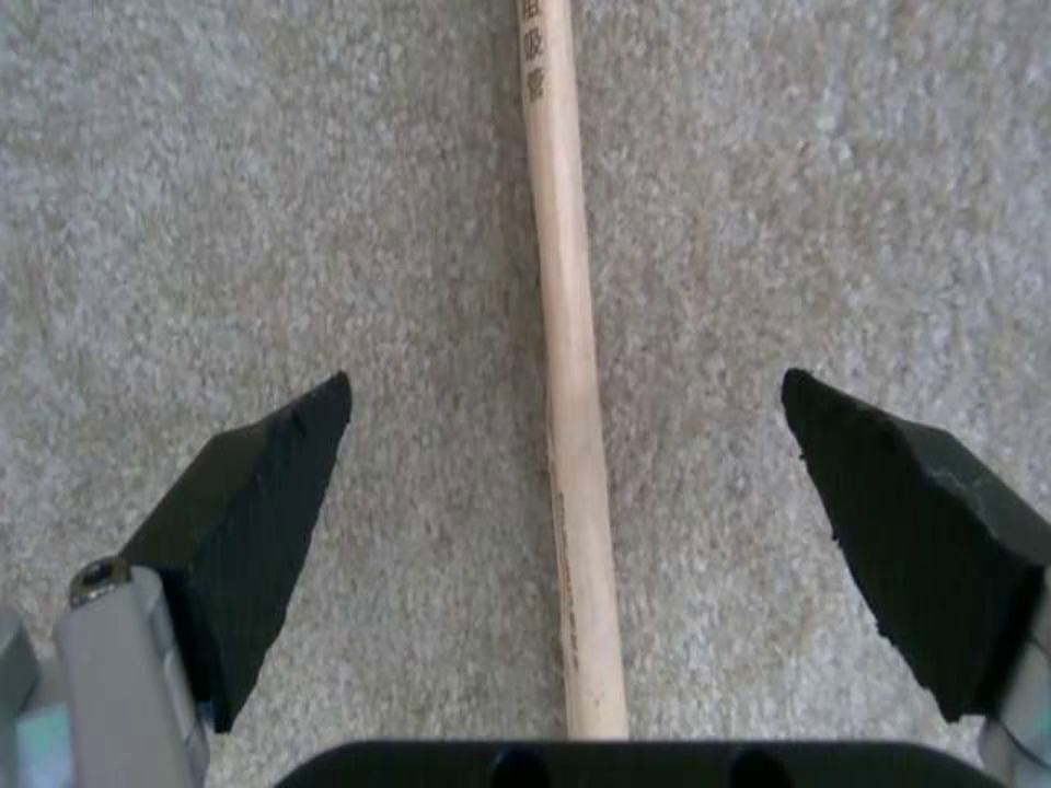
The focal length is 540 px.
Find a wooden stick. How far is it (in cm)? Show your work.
Location: (597, 709)
Edge pixels: (549, 370), (596, 367)
Size in the image = sqrt((596 - 549)^2 + (370 - 367)^2) = 47 px
Physical size: about 1.2 cm
Depth = focal length * physical size / size in the image = 540 * 1.2 / 47 = 13.8 cm
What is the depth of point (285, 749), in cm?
15.1
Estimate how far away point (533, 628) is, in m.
0.148
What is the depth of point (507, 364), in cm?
14.4
